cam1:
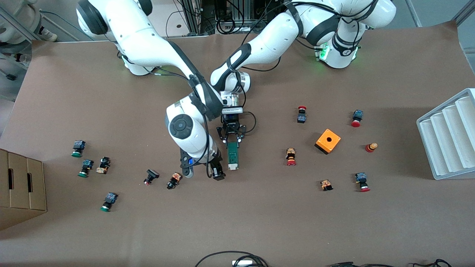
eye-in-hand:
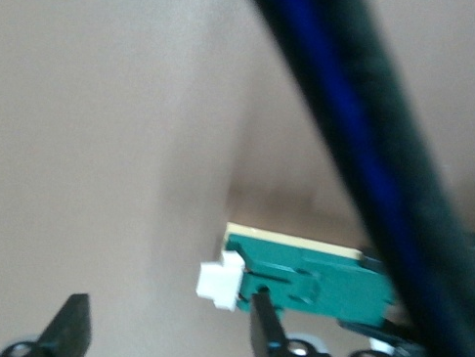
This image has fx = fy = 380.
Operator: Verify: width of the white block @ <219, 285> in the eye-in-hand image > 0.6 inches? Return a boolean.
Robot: true
